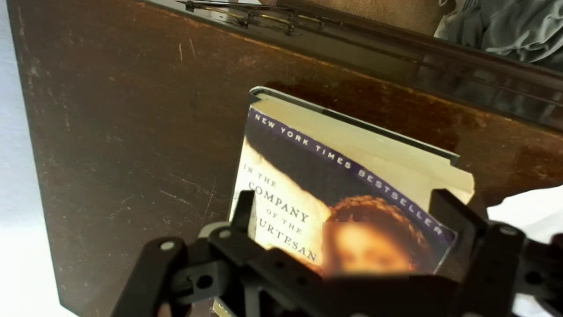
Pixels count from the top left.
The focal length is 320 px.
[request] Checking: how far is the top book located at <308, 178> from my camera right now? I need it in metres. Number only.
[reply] 0.195
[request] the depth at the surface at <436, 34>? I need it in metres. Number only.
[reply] 0.799
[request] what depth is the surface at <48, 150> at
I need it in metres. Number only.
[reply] 0.381
